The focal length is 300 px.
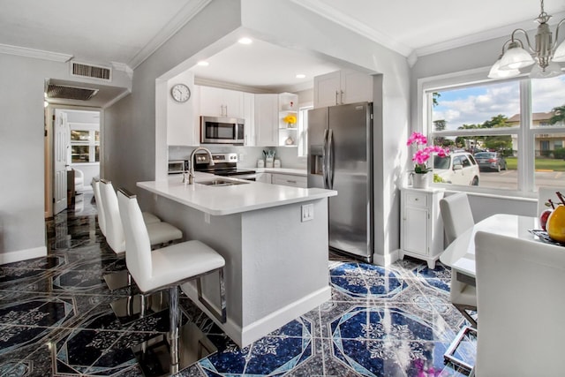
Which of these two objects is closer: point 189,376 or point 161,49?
point 189,376

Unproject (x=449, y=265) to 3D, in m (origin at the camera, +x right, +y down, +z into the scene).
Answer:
(0.77, 0.35, 1.38)

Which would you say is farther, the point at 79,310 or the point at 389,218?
the point at 389,218

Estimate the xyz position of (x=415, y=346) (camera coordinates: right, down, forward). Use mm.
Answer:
(856, 1018, 1938)

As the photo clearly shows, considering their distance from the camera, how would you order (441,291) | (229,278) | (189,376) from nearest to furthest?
(189,376) < (229,278) < (441,291)

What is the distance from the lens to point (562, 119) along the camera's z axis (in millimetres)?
2758

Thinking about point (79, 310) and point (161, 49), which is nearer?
point (79, 310)

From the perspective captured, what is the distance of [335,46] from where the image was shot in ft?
8.63

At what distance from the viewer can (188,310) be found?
2.42m

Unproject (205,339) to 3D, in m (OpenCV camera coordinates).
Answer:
(-0.52, 1.01, 2.01)

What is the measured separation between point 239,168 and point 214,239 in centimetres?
345

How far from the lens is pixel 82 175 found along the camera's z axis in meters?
8.84

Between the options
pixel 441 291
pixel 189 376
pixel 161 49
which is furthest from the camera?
pixel 161 49

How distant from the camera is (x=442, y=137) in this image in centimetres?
357

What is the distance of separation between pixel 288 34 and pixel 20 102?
3.41 metres

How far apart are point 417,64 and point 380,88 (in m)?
0.77

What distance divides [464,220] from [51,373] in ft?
9.05

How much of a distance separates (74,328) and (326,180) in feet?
9.13

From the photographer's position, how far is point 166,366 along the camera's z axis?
5.80 feet

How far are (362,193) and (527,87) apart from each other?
1864mm

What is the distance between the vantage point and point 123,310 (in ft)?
7.84

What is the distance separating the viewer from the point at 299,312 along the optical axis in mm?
2311

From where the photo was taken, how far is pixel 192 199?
6.56 ft
